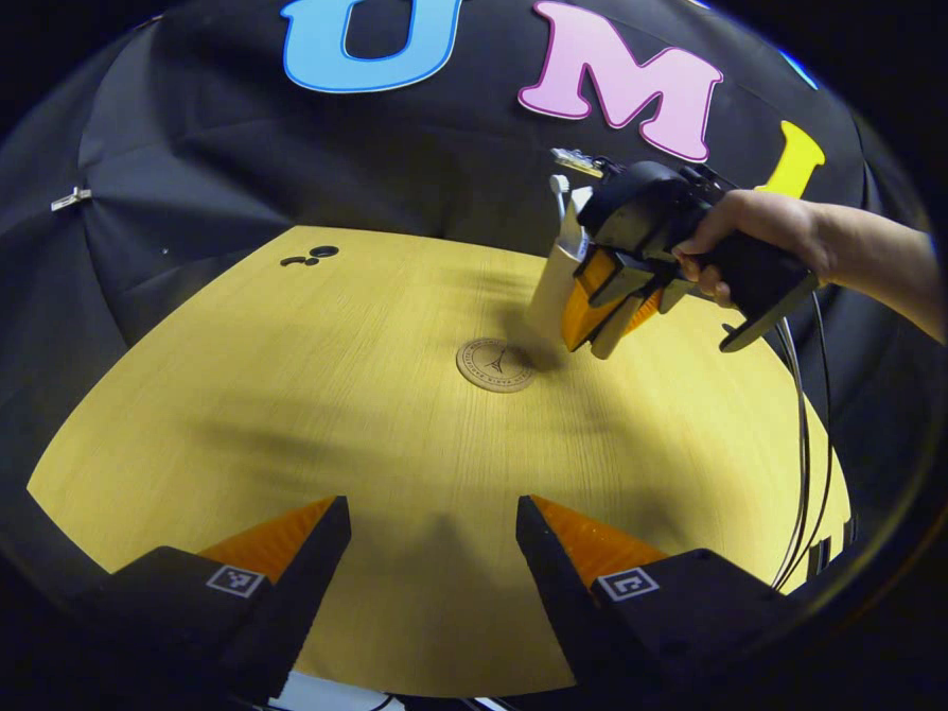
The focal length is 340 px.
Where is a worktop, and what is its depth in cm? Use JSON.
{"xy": [312, 388], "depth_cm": 30.3}
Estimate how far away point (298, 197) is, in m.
0.532
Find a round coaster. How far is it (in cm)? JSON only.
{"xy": [496, 364], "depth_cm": 36.4}
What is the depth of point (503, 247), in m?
0.617
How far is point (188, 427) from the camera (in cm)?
24.0
